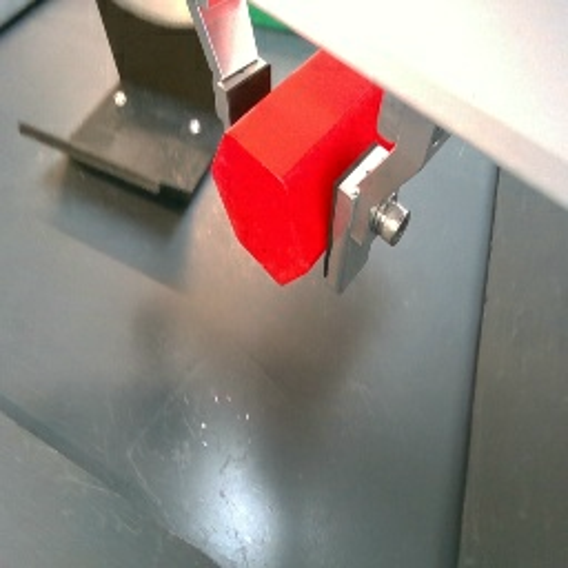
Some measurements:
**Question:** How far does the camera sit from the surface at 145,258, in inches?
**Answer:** 9.4 inches

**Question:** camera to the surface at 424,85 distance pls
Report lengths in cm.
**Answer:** 5.9 centimeters

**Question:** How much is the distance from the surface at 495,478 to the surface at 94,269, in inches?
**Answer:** 9.8 inches

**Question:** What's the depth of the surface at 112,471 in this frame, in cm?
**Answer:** 17.9 centimeters

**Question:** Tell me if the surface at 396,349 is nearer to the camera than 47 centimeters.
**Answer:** yes

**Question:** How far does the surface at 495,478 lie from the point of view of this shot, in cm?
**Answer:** 15.7 centimeters

